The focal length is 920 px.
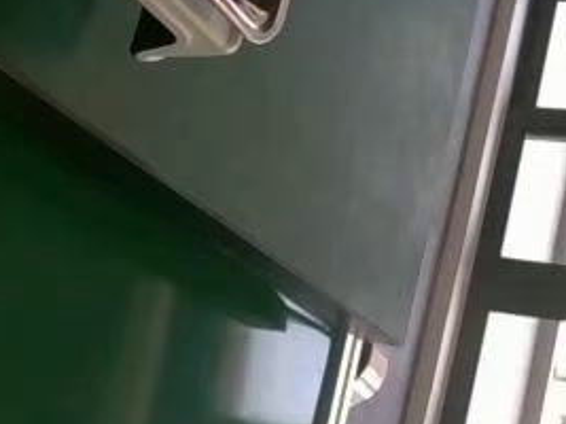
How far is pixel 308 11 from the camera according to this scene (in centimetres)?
52.2

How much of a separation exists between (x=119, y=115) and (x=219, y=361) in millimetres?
203

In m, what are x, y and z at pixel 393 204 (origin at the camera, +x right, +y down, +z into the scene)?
(0.080, -0.005, 0.649)

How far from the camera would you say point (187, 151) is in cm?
44.1

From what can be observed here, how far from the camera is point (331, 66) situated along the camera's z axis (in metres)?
0.55

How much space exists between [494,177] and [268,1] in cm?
243.1

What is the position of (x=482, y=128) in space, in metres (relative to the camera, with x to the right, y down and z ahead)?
(0.581, -0.241, 2.633)

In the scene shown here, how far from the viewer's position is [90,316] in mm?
452

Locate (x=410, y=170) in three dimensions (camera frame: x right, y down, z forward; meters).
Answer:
(0.094, -0.030, 0.666)

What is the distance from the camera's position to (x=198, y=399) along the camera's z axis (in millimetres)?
537

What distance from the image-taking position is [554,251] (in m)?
2.50

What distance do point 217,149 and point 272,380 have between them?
0.20m

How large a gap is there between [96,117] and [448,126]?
0.40 metres

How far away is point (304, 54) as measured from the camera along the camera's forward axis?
0.52 metres

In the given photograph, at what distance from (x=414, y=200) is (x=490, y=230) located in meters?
2.00

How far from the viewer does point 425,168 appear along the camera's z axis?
692 millimetres

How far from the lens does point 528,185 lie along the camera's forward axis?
2.62m

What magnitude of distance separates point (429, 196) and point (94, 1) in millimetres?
379
